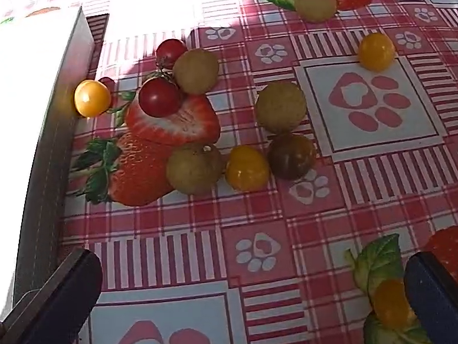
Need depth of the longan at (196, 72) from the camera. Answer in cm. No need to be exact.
That's 19 centimeters.
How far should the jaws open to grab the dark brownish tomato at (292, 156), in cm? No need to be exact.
Around 2 centimeters, I'd say.
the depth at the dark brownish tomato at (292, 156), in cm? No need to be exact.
The depth is 16 centimeters.
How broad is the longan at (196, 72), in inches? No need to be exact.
About 1 inch, judging by the image.
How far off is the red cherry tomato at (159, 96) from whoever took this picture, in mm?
I'd estimate 186 millimeters.
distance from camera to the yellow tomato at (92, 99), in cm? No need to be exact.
19 centimeters from the camera.
